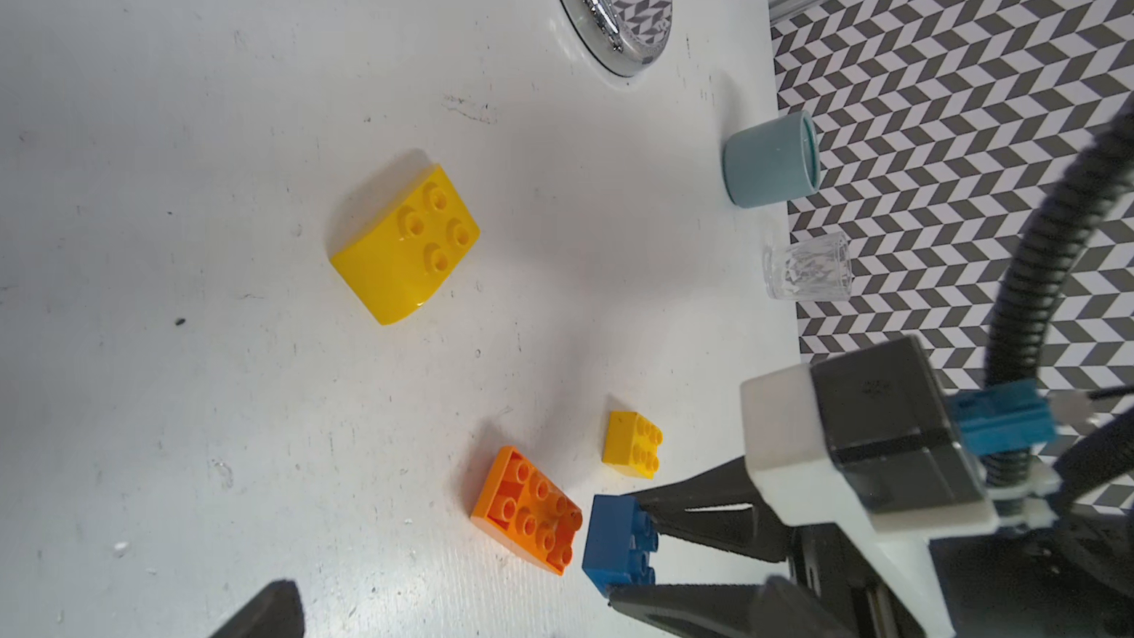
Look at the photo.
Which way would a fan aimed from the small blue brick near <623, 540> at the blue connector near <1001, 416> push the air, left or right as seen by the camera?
right

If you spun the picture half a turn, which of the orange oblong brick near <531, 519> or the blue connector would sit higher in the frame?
the orange oblong brick

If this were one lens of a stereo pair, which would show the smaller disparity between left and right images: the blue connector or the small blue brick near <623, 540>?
the small blue brick

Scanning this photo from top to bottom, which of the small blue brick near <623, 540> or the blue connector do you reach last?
the small blue brick

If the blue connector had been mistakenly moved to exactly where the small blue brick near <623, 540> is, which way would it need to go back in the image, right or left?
right

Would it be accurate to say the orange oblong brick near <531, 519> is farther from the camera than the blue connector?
yes

